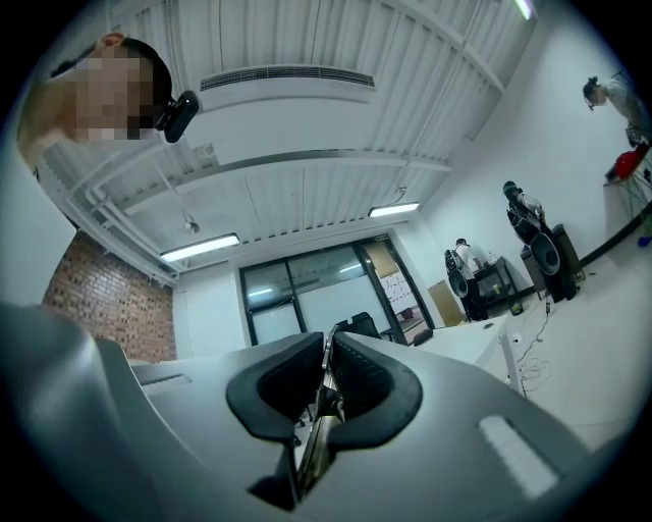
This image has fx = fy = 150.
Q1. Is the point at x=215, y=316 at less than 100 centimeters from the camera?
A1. No

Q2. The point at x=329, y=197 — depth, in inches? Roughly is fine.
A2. ~94 inches

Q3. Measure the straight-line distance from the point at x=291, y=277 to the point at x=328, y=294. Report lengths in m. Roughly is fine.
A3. ~0.79 meters

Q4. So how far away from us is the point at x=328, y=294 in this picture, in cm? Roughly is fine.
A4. ~291 centimeters

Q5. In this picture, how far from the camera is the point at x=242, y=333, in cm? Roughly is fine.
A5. ~209 centimeters

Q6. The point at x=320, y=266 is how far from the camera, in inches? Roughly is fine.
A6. ~124 inches

